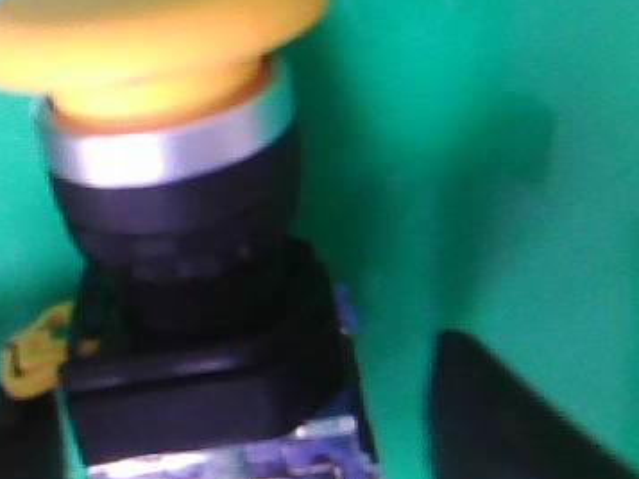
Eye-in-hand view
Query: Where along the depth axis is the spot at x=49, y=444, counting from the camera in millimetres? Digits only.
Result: 100
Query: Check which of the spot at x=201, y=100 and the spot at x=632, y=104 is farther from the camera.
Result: spot at x=632, y=104
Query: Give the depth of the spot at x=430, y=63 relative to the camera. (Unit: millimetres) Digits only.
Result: 114
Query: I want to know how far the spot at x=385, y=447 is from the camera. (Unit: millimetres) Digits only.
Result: 139
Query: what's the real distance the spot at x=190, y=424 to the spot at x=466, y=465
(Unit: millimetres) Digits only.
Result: 31
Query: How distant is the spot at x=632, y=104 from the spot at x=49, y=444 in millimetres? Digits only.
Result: 86
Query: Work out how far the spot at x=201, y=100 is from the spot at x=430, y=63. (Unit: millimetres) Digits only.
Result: 41
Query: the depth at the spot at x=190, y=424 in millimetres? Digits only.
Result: 95
